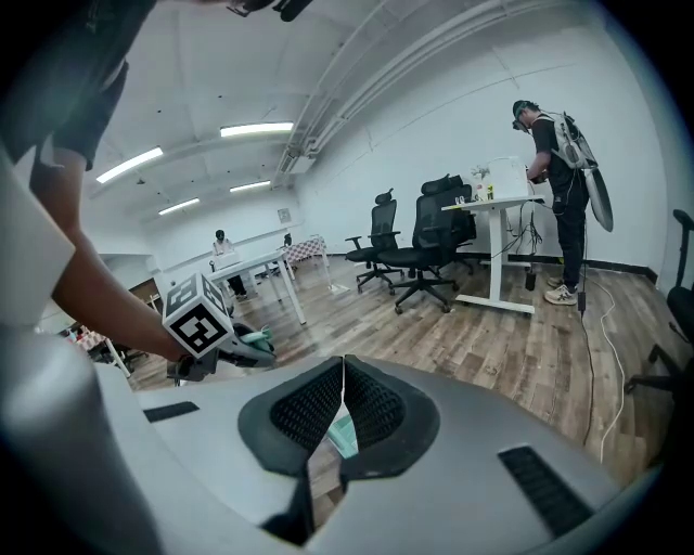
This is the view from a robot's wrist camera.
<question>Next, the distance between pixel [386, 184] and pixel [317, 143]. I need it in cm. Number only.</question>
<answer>175</answer>
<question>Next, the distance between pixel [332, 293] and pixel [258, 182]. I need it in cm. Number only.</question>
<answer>407</answer>
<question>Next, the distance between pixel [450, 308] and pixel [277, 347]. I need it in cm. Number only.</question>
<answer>143</answer>
